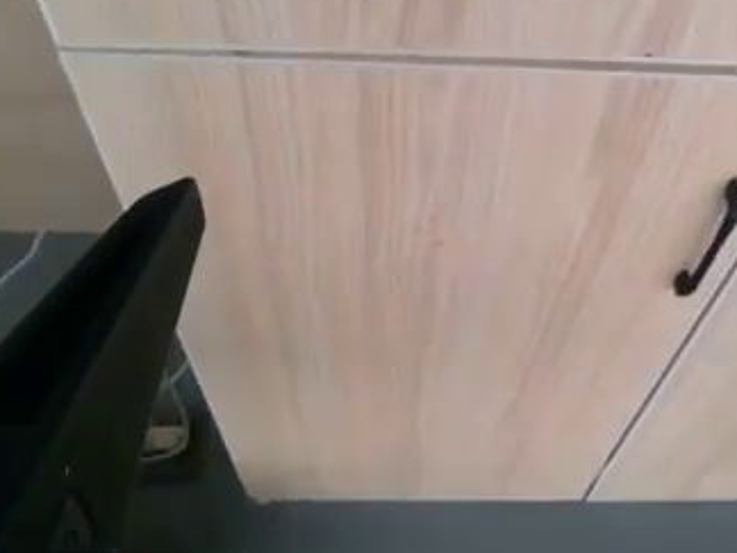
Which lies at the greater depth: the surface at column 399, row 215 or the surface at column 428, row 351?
The surface at column 428, row 351.
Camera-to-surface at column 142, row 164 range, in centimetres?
46.0 cm.
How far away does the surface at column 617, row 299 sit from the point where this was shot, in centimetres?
62.8 cm.
